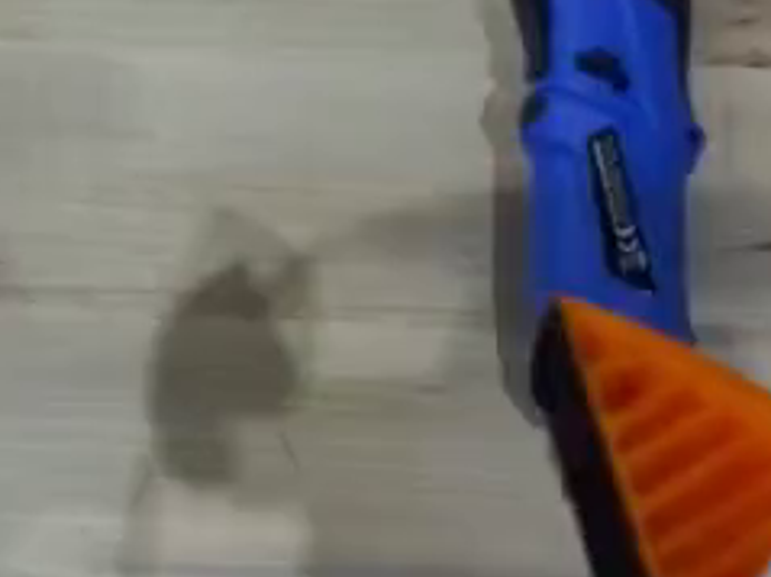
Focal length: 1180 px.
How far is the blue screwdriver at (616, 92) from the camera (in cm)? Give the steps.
True size ≈ 4.8 cm
Edges: (528, 91), (689, 93)
Size in pixels = √((689 − 528)² + (93 − 91)²) = 161 px
Distance from the camera = focal length × true size / size in pixels = 1180 × 4.8 / 161 = 35.2 cm
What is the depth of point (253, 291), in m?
0.399
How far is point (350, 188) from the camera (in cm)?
39.8
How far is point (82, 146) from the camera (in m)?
0.404
